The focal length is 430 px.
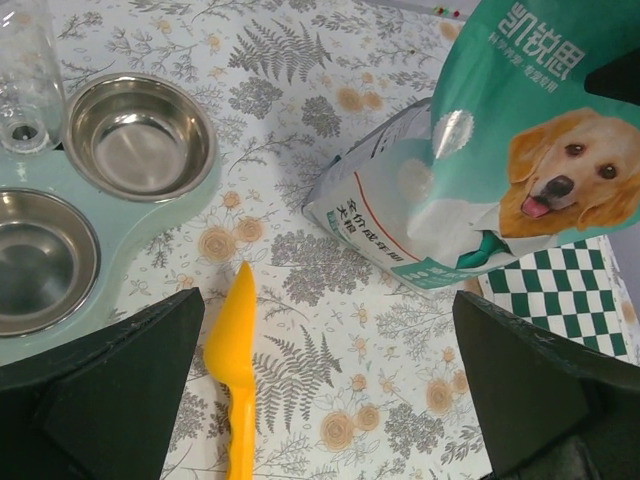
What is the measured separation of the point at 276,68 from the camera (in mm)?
565

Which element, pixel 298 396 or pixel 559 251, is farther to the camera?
pixel 559 251

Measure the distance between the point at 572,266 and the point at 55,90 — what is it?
0.753m

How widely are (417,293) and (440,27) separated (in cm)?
49.0

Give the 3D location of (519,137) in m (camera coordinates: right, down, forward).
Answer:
(0.153, -0.079, 0.325)

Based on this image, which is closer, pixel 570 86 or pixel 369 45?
pixel 570 86

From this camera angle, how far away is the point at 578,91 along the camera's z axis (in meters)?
0.295

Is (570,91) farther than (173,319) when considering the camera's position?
Yes

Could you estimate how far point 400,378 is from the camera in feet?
1.680

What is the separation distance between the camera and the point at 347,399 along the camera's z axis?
18.75 inches

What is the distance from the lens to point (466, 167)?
1.146ft

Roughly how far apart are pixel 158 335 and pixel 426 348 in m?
0.476

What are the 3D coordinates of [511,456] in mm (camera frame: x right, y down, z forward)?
(46, 52, 100)

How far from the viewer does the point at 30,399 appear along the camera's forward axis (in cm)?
6.7

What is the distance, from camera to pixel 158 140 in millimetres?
450

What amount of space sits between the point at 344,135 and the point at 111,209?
0.319 m

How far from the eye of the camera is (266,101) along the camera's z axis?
0.544 m

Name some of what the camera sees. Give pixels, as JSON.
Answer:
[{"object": "clear plastic bottle", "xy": [1, 70]}]
